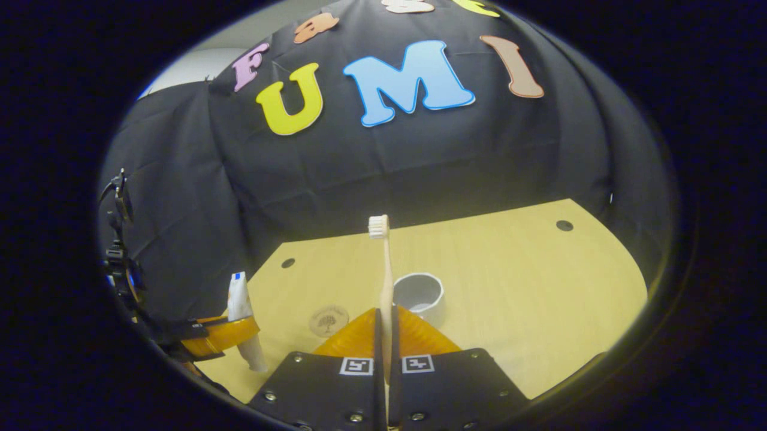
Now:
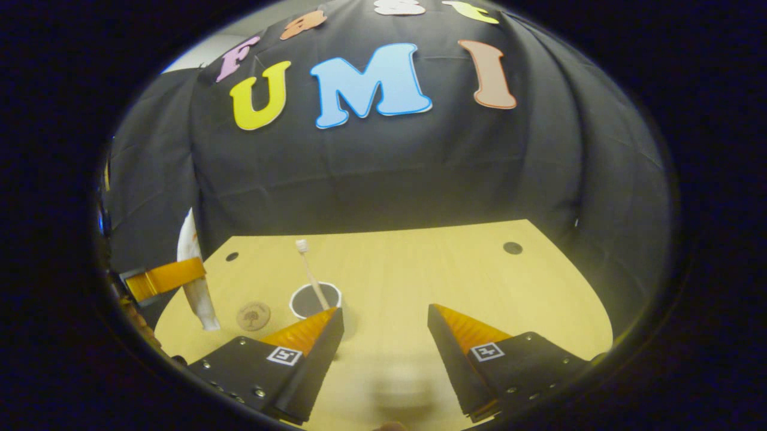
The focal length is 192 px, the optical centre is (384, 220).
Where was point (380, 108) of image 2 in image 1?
[426, 103]
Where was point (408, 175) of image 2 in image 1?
[462, 166]
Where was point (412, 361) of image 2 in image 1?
[507, 341]
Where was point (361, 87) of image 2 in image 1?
[402, 84]
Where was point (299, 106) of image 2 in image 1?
[337, 107]
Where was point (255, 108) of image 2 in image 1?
[290, 112]
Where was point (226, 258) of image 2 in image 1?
[282, 266]
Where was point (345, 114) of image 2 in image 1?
[391, 110]
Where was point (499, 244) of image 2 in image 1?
[552, 223]
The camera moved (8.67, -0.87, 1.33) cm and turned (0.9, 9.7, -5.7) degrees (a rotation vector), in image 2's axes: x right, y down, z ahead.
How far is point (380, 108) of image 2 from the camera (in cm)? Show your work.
Same point in image 1: (426, 103)
Lens distortion: too large to triangulate
Estimated depth ≈ 45.0 cm
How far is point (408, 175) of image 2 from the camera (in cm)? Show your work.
Same point in image 1: (462, 166)
Lens distortion: too large to triangulate
Estimated depth ≈ 53.9 cm
